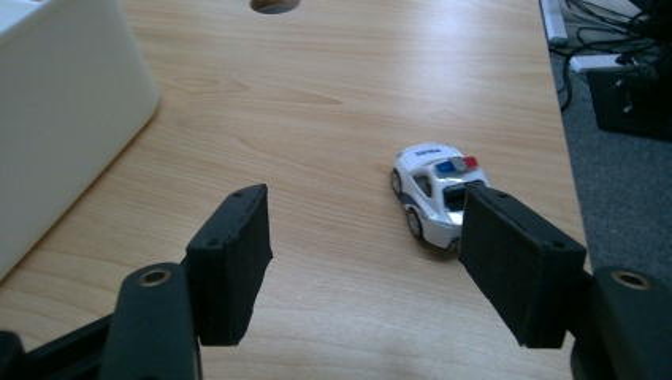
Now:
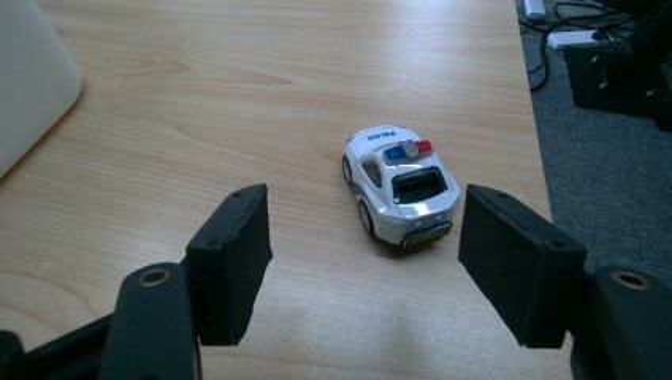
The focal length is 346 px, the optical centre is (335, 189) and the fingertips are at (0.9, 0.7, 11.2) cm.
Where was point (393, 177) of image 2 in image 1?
[443, 188]
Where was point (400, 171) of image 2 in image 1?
[449, 183]
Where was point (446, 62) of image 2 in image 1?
[480, 87]
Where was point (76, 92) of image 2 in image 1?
[154, 107]
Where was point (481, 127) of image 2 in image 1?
[515, 147]
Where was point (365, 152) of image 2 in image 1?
[415, 166]
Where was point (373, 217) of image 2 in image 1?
[423, 223]
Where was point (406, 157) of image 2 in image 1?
[455, 171]
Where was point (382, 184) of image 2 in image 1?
[433, 194]
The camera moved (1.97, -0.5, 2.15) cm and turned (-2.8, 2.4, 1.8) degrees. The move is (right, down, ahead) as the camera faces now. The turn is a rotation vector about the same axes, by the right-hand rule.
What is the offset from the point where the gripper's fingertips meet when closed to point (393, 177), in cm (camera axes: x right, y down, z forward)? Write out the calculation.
Same point in image 1: (443, 188)
Lens distortion: small
Corrected for the turn = (443, 188) rotated by (2.8, -2.4, -1.8) degrees = (427, 168)
Parallax in x = 427 - 393 = 34 px
Pixels from centre = 427 - 335 = 92 px
Depth = (focal length * move right - pixels from centre * move ahead) / parallax = (346 * 1.97 - 92 * 2.15) / 34 = (681.62 - 197.8) / 34 = 483.82 / 34 = 14.2 cm
Right of the camera = (x - centre x) * depth / focal length = (393 - 335) * 14.2 / 346 = 2.4 cm
Down from the camera = (y - centre y) * depth / focal length = (177 - 189) * 14.2 / 346 = -0.5 cm
Offset = (right, down, depth) - fingertips = (2.4, -0.5, 14.2) - (0.9, 0.7, 11.2) = (1.5, -1.2, 3.0) cm
If I closed now, would that point be between the fingertips? no
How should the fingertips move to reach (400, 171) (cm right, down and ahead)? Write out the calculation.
Same point in image 1: (449, 183)
Lens distortion: small
Corrected for the turn = (449, 183) rotated by (2.8, -2.4, -1.8) degrees = (433, 163)
Parallax in x = 433 - 400 = 33 px
Pixels from centre = 433 - 335 = 98 px
Depth = (focal length * move right - pixels from centre * move ahead) / parallax = (346 * 1.97 - 98 * 2.15) / 33 = (681.62 - 210.7) / 33 = 470.92 / 33 = 14.3 cm
Right of the camera = (x - centre x) * depth / focal length = (400 - 335) * 14.3 / 346 = 2.7 cm
Down from the camera = (y - centre y) * depth / focal length = (171 - 189) * 14.3 / 346 = -0.7 cm
Offset = (right, down, depth) - fingertips = (2.7, -0.7, 14.3) - (0.9, 0.7, 11.2) = (1.8, -1.4, 3.1) cm
If I closed now, would that point be between the fingertips? no
